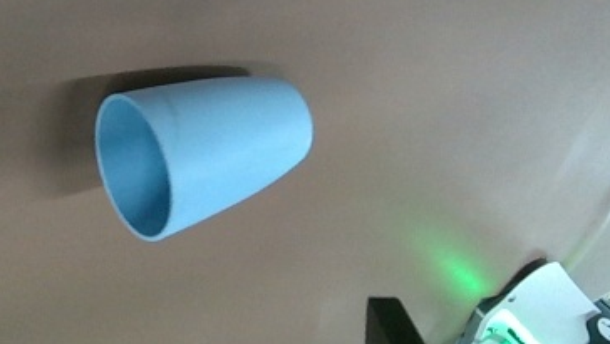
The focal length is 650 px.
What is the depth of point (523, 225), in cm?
80.9
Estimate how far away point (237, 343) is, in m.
0.571
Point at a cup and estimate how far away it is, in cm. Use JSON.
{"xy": [186, 150], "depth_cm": 30.9}
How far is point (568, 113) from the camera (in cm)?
69.7
